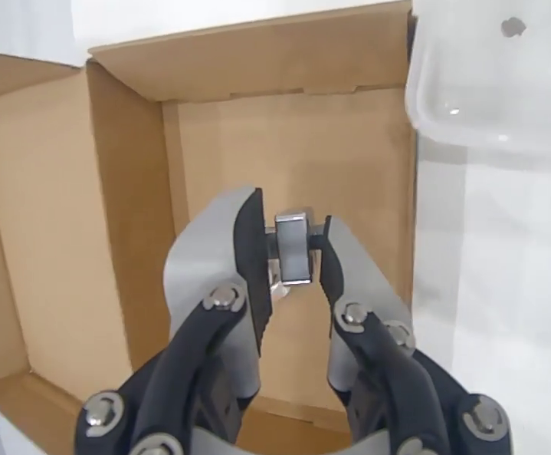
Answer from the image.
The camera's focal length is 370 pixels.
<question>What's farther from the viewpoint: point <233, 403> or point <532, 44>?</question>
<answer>point <532, 44></answer>
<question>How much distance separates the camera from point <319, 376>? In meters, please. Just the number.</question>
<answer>0.315</answer>
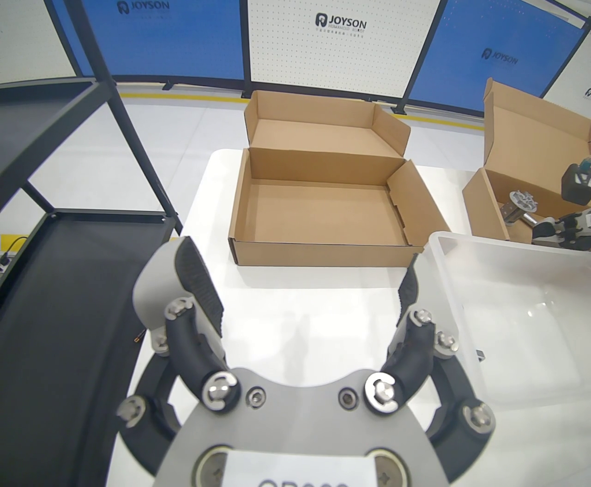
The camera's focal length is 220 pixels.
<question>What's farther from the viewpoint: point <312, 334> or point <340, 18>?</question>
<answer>point <340, 18></answer>
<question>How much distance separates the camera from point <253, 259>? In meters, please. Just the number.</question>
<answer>0.322</answer>
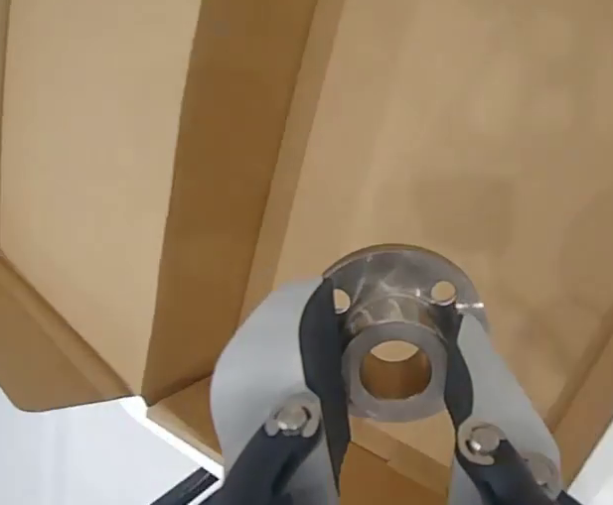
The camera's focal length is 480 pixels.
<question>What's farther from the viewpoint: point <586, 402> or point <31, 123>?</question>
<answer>point <31, 123></answer>
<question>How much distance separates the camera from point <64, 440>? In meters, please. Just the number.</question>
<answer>1.408</answer>
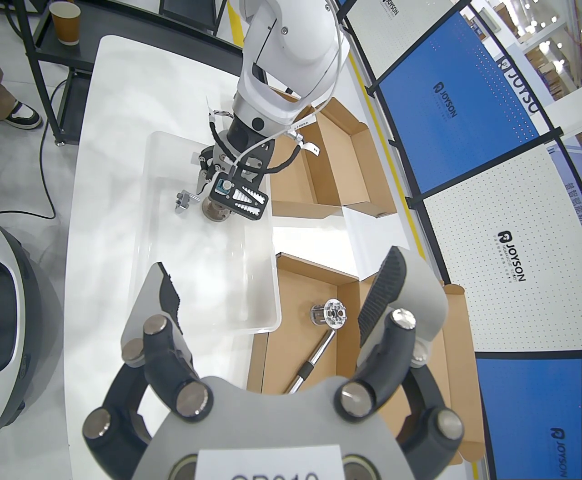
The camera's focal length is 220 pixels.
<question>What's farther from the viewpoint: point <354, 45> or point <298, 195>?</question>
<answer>point <354, 45></answer>
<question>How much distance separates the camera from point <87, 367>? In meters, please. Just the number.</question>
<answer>0.268</answer>
